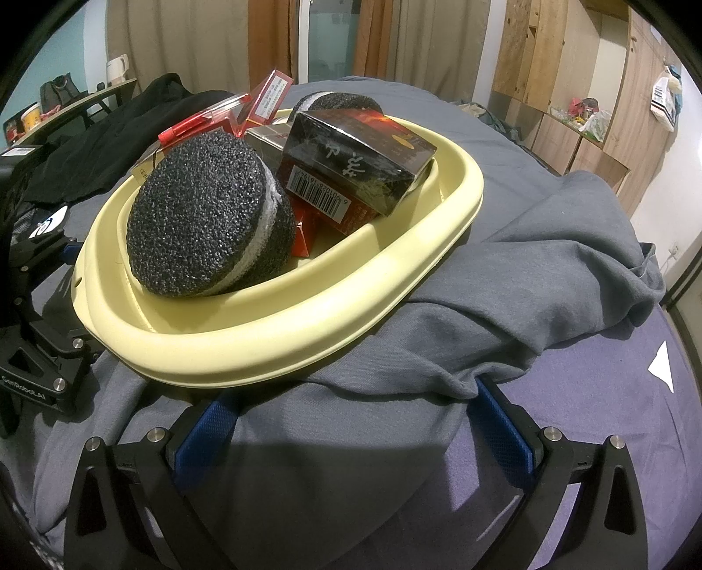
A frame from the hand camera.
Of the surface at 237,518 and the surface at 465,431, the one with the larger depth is the surface at 465,431.
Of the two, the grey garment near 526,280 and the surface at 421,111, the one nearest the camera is the grey garment near 526,280.
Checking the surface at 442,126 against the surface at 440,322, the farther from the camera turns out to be the surface at 442,126.
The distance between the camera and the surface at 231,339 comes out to three inches.
